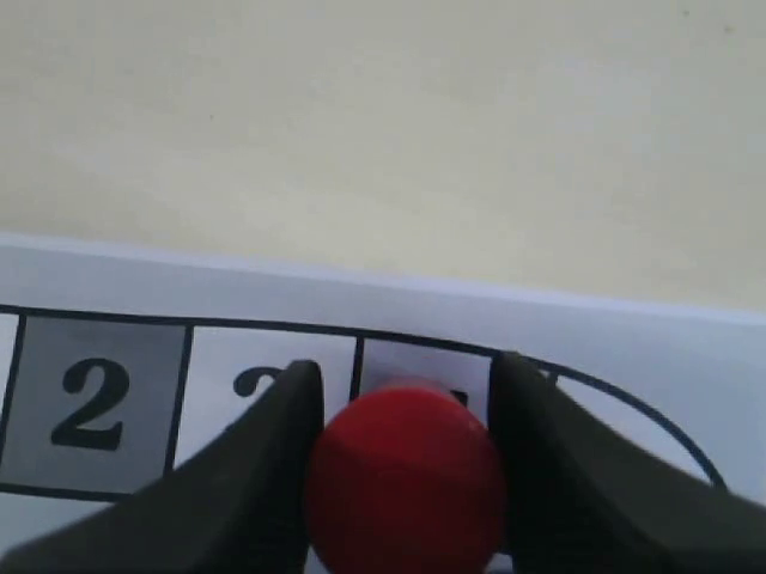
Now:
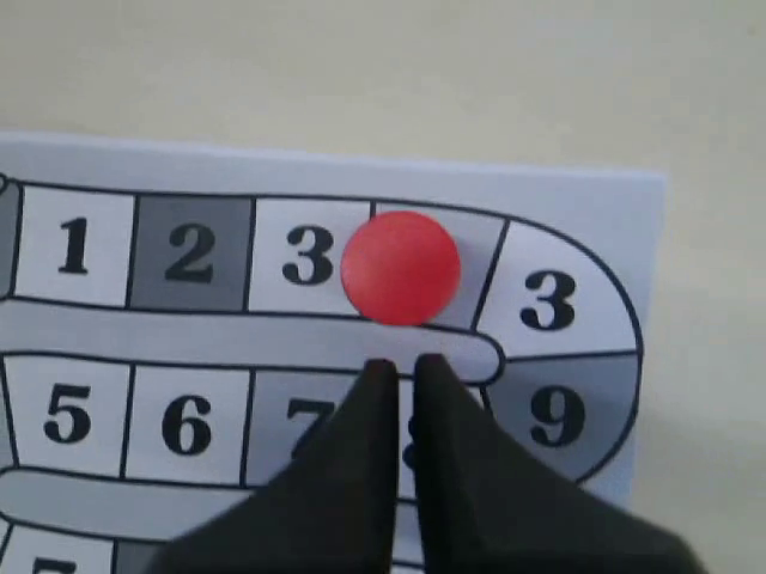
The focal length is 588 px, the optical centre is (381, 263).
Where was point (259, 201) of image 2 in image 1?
[197, 329]
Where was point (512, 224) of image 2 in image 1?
[561, 379]
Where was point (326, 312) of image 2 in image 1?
hidden
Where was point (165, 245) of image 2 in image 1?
[56, 390]
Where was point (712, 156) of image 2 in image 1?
out of view
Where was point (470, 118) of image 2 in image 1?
[502, 225]
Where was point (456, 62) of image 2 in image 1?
[482, 149]
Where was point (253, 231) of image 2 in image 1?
[185, 373]
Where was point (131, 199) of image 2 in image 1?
[14, 319]
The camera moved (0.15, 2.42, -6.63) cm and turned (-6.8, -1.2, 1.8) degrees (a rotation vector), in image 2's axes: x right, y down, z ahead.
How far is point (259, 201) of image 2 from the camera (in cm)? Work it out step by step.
Match in image 1: (197, 329)
Lens distortion: small
Corrected for the turn = (197, 329) rotated by (6.8, 1.2, -1.8) degrees = (213, 264)
Parallax in y = 264 - 201 = 63 px
Pixels from centre = 264 - 263 = 1 px
Depth = (focal length × move down - pixels from centre × move ahead) / parallax = (588 × 2.42 - 1 × (-6.63)) / 63 = (1422.96 - (-6.63)) / 63 = 1429.59 / 63 = 22.7 cm
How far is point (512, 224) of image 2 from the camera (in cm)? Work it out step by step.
Match in image 1: (561, 379)
Lens distortion: small
Corrected for the turn = (561, 379) rotated by (6.8, 1.2, -1.8) degrees = (574, 303)
Parallax in y = 303 - 224 = 79 px
Pixels from centre = 303 - 263 = 40 px
Depth = (focal length × move down - pixels from centre × move ahead) / parallax = (588 × 2.42 - 40 × (-6.63)) / 79 = (1422.96 - (-265.2)) / 79 = 1688.16 / 79 = 21.4 cm
